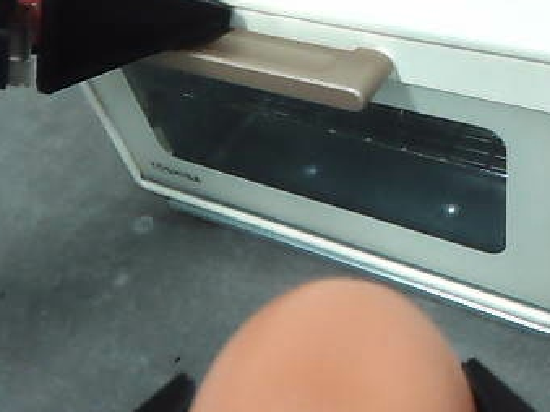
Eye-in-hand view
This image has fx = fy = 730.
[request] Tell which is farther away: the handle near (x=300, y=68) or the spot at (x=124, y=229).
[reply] The spot at (x=124, y=229) is the more distant one.
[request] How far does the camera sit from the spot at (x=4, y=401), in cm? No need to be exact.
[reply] That's 45 cm.
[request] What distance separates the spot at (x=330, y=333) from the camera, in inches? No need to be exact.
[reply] Close to 4 in.
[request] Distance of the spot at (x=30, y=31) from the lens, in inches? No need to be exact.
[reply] The depth is 12 in.
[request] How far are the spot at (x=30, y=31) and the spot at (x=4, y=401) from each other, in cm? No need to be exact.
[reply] Around 25 cm, point to point.
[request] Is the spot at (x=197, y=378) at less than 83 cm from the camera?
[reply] Yes
